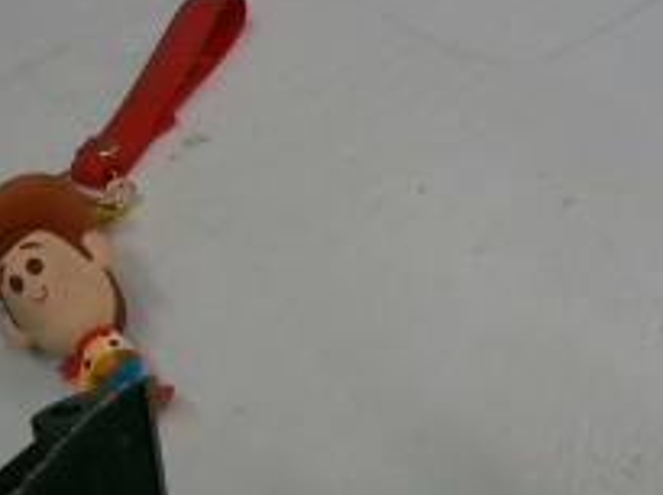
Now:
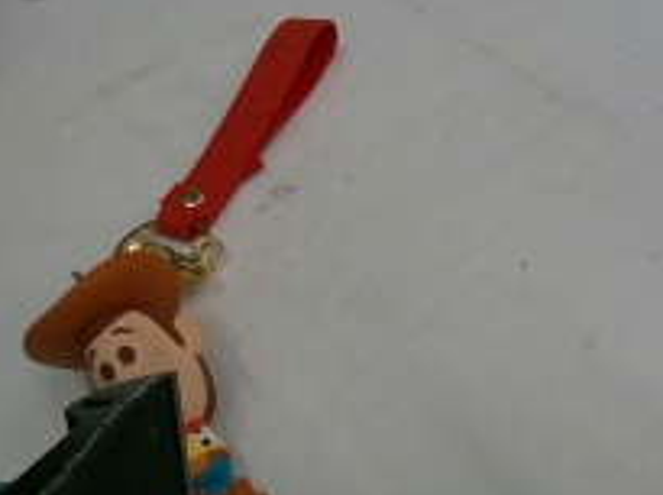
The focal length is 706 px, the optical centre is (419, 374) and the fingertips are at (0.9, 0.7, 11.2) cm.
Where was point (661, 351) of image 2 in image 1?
[548, 250]
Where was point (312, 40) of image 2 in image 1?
[220, 9]
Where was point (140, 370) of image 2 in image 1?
[49, 281]
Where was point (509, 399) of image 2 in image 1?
[407, 298]
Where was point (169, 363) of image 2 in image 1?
[78, 275]
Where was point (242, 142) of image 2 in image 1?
[155, 101]
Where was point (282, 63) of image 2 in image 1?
[192, 30]
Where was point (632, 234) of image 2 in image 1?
[521, 158]
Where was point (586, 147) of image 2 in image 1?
[480, 90]
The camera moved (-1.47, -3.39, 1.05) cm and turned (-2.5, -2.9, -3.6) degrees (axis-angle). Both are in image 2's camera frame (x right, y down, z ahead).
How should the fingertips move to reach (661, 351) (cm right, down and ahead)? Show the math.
Same point in image 1: (548, 250)
Lens distortion: small
Without the rotation = (548, 250) rotated by (2.5, 2.9, 3.6) degrees = (595, 226)
Parallax in y = 226 − 351 = -125 px
Pixels from centre = 226 − 374 = -148 px
Depth = (focal length × move down − pixels from centre × move ahead) / parallax = (706 × (-3.39) − (-148) × 1.05) / (-125) = (-2393.34 − (-155.4)) / (-125) = -2237.94 / (-125) = 17.9 cm
Right of the camera = (x − centre x) × depth / focal length = (661 − 419) × 17.9 / 706 = 6.1 cm
Down from the camera = (y − centre y) × depth / focal length = (351 − 374) × 17.9 / 706 = -0.6 cm
Offset = (right, down, depth) − fingertips = (6.1, -0.6, 17.9) − (0.9, 0.7, 11.2) = (5.2, -1.3, 6.7) cm
Between the fingers? no
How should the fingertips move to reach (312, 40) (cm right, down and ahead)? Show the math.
Same point in image 1: (220, 9)
Lens distortion: small
Without the rotation = (220, 9) rotated by (2.5, 2.9, 3.6) degrees = (278, -37)
Parallax in y = -37 − 40 = -77 px
Pixels from centre = -37 − 374 = -411 px
Depth = (focal length × move down − pixels from centre × move ahead) / parallax = (706 × (-3.39) − (-411) × 1.05) / (-77) = (-2393.34 − (-431.55)) / (-77) = -1961.79 / (-77) = 25.5 cm
Right of the camera = (x − centre x) × depth / focal length = (312 − 419) × 25.5 / 706 = -3.9 cm
Down from the camera = (y − centre y) × depth / focal length = (40 − 374) × 25.5 / 706 = -12.1 cm
Offset = (right, down, depth) − fingertips = (-3.9, -12.1, 25.5) − (0.9, 0.7, 11.2) = (-4.8, -12.8, 14.3) cm
Between the fingers? no
